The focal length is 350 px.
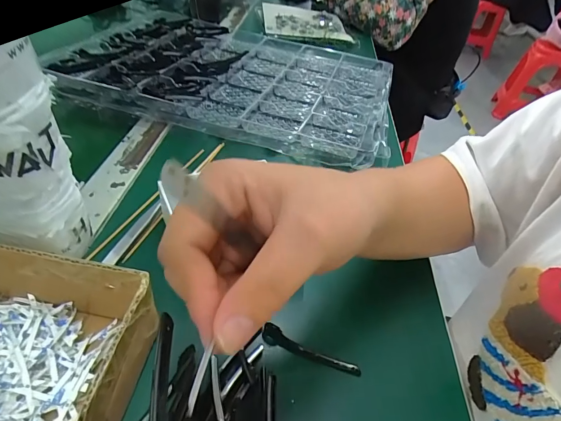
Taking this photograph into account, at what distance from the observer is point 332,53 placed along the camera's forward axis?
1.997 feet

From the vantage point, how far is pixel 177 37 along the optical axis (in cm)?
59.4

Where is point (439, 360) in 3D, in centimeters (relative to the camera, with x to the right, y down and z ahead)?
(13.1, 12.3, 29.1)

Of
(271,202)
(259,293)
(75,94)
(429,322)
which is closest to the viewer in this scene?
(259,293)

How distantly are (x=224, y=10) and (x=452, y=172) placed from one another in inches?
28.55

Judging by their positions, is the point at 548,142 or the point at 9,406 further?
the point at 548,142

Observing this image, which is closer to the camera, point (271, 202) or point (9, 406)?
point (271, 202)

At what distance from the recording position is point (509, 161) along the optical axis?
0.260 meters

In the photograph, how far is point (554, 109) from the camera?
0.241 m

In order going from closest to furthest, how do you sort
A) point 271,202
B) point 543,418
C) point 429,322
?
point 271,202 → point 543,418 → point 429,322

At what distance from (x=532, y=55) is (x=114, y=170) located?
2477 mm

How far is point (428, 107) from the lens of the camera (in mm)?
1045

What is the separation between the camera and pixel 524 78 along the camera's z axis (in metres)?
2.105

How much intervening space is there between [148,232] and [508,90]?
255.7 cm

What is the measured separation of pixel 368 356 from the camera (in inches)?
12.08

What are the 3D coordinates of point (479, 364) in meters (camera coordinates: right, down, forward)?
(0.129, 0.100, 0.230)

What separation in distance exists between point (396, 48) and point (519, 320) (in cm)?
79.1

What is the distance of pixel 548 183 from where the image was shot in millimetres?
229

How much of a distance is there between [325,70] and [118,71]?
31.5 cm

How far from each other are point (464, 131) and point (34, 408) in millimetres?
2396

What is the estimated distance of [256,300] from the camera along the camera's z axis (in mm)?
128

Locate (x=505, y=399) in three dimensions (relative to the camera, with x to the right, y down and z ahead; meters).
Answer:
(0.130, 0.109, 0.205)
